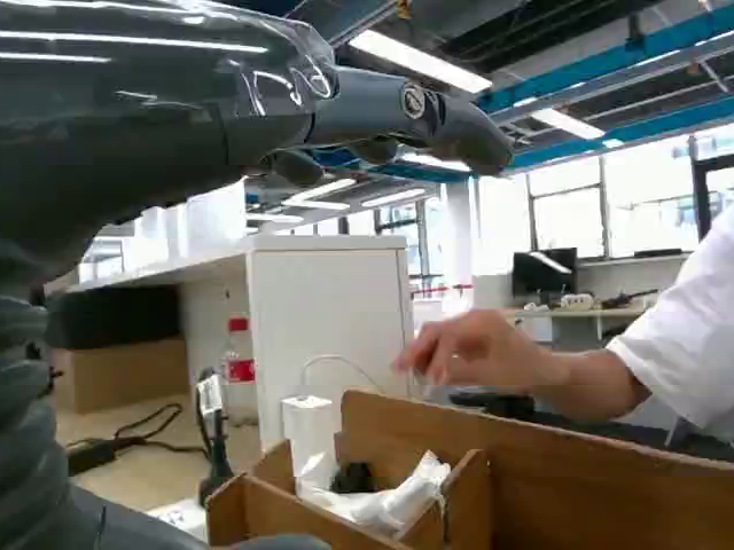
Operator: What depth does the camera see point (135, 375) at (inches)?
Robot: 39.9 in
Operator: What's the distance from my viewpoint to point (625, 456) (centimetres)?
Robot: 14.4 cm
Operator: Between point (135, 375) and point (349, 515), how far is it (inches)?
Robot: 37.8 in
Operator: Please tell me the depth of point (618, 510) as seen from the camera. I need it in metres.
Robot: 0.147 m
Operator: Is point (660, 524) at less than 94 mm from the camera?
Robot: No
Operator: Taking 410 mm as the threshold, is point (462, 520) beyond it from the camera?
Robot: No
